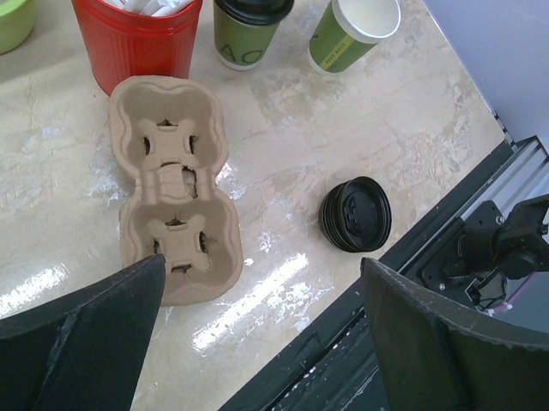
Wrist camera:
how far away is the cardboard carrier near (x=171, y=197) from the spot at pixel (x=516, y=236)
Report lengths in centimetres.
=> Around 39.3 cm
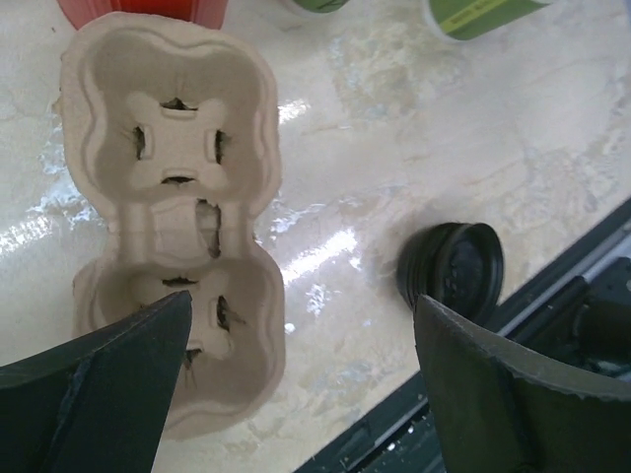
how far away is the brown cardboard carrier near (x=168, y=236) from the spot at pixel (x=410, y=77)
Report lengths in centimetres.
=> Around 25.6 cm
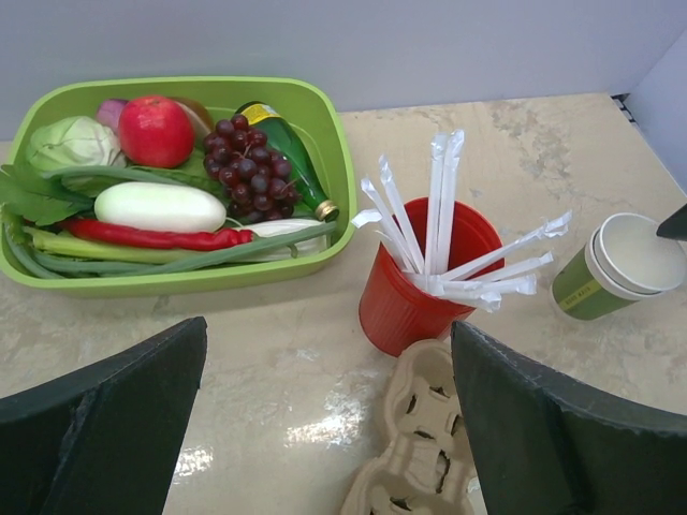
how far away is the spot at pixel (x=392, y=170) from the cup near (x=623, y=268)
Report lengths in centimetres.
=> Around 30.9 cm
